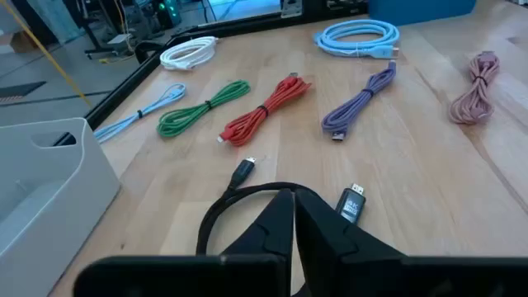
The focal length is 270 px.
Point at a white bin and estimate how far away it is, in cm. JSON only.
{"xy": [43, 226], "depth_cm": 20.9}
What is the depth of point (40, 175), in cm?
31.7
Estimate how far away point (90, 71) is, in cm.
372.8
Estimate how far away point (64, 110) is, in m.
2.873
